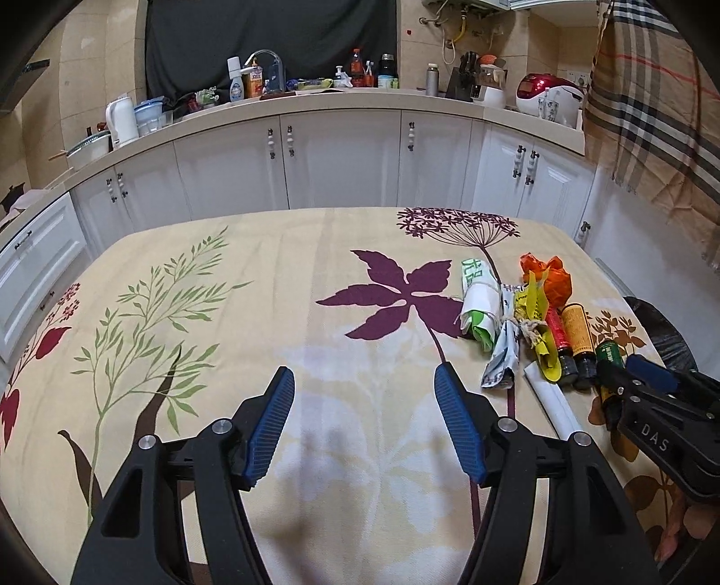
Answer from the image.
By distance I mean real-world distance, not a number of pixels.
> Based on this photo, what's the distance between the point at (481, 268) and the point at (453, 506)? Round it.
18 cm
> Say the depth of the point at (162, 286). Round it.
24 cm
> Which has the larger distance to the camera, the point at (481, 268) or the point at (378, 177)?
the point at (378, 177)
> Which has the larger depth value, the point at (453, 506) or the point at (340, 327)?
the point at (340, 327)
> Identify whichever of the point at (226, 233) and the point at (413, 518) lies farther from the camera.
the point at (226, 233)
